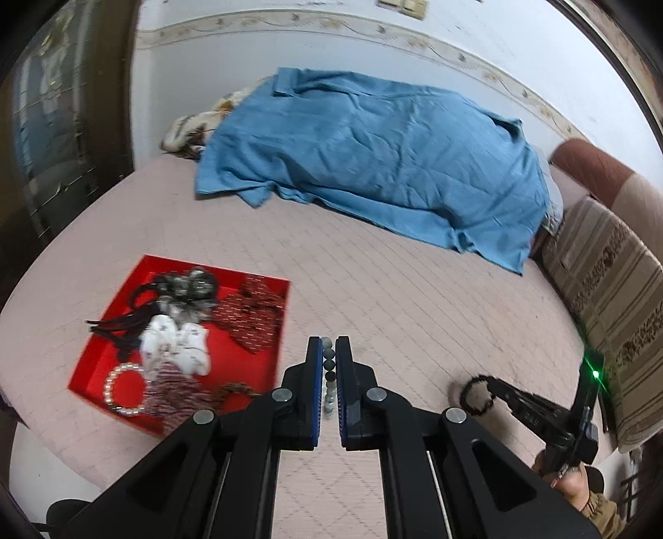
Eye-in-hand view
the spot at pixel (396, 212) vs the spot at pixel (259, 222) closest ... The spot at pixel (259, 222)
depth offset the spot at pixel (197, 82) relative to the spot at pixel (301, 442) ... 62.4cm
the spot at pixel (409, 418) distance to camera ... 6.5cm
distance camera to the spot at pixel (320, 244) ... 48.9cm
depth of the spot at pixel (525, 312) ... 46.7cm
